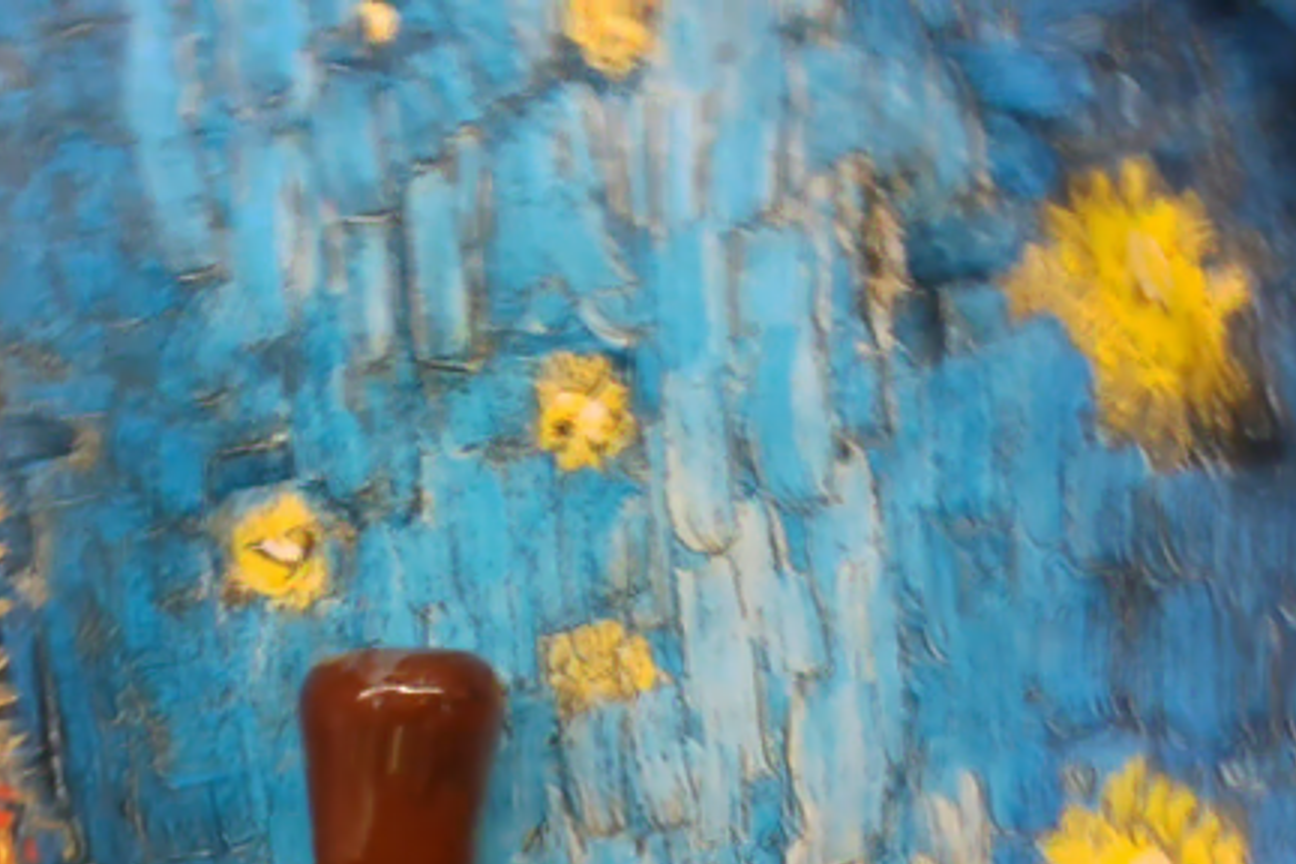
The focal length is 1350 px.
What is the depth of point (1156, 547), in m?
0.282
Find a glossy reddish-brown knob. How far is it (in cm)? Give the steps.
Position in the image: (400, 709)
Edge pixels: (313, 802), (481, 802)
Size in the image = 481 - 313 = 168 px
Actual size: about 2.8 cm
Depth = focal length * actual size / size in the image = 1350 * 2.8 / 168 = 22.5 cm
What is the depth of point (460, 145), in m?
0.287
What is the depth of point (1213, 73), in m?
0.275
